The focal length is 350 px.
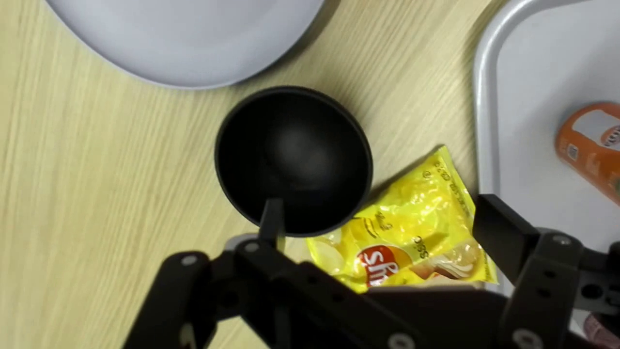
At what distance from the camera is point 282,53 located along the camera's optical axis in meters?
0.278

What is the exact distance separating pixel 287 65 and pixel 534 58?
19.1 cm

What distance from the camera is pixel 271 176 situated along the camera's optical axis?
1.058 feet

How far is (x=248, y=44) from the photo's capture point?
0.289 m

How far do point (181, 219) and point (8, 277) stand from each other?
0.279 metres

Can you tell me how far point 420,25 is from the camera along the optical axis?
10.70 inches

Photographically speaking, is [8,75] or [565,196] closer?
[565,196]

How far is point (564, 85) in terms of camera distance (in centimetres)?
27.1

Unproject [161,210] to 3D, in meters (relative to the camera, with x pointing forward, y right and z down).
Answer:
(0.379, -0.163, 0.043)

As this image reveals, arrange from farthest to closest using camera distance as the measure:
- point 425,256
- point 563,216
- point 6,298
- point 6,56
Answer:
point 6,298, point 6,56, point 563,216, point 425,256

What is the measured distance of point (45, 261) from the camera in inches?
17.23

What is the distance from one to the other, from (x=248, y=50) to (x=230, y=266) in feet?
0.731

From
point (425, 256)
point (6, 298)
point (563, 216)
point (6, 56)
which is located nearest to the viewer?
point (425, 256)

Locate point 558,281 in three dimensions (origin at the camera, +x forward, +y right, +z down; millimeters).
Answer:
(86, 59, 27)

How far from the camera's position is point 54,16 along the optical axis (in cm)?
31.1

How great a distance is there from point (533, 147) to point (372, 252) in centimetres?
16.2

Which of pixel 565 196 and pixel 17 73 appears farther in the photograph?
pixel 17 73

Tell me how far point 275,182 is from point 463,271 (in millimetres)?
183

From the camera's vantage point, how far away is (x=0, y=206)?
1.350 ft

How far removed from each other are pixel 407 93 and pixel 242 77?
137 mm

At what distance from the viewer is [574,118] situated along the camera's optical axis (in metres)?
0.270

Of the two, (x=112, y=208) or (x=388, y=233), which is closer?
(x=388, y=233)

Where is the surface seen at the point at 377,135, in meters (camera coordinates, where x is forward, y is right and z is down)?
(0.311, 0.056, -0.031)
